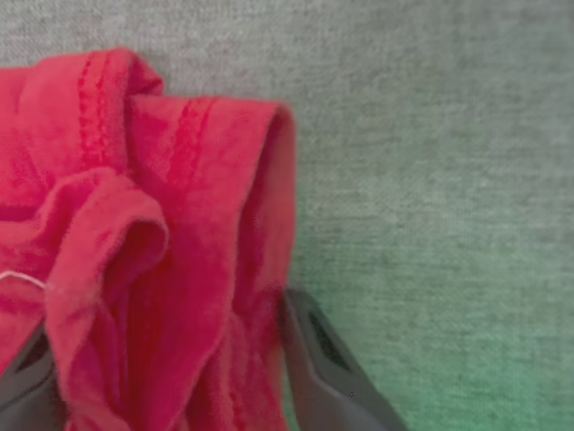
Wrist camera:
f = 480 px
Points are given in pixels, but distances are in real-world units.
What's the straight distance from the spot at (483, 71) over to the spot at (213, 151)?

5.0 centimetres

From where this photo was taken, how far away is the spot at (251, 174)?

8.8 centimetres

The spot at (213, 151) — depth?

8.7 centimetres

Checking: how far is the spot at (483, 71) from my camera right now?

9.5 centimetres

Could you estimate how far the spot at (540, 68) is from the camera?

9.5 centimetres

